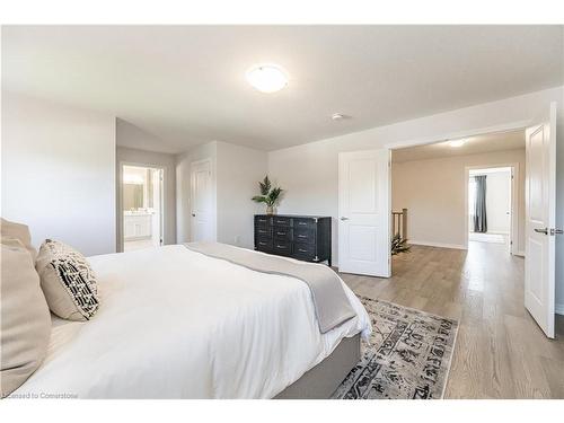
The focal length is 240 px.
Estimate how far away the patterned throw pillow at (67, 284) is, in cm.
97.9
